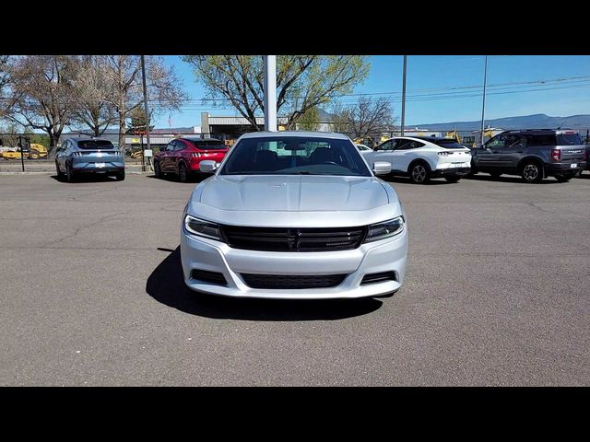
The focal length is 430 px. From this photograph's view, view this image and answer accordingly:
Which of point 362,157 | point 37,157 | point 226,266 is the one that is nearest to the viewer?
point 226,266

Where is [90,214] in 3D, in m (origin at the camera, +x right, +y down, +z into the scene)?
(-4.20, -0.14, 8.90)

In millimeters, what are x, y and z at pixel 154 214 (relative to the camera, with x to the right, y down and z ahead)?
(-2902, -143, 8922)

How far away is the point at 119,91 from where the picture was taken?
39.6 metres

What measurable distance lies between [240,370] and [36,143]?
6740cm

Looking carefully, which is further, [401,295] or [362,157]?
[362,157]

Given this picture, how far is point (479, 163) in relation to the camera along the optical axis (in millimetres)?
16875

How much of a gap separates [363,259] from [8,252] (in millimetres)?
5086

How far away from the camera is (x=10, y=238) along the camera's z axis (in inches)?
264

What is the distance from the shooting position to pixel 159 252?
5.83m

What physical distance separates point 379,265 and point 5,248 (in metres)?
5.49

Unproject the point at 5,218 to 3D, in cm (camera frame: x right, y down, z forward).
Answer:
(-566, -4, 844)

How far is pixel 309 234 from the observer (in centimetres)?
340

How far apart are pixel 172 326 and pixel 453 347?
2.23 metres

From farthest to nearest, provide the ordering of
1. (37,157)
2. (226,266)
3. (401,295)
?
(37,157) → (401,295) → (226,266)

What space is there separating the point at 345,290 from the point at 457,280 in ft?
6.38

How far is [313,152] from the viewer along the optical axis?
5242mm

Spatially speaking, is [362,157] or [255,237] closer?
[255,237]

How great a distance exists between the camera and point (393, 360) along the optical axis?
307 centimetres

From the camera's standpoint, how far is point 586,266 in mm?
5281

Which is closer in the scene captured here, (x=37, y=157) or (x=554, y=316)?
(x=554, y=316)

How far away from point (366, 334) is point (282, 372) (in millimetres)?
860

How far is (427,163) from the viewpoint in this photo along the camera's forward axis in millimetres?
14930
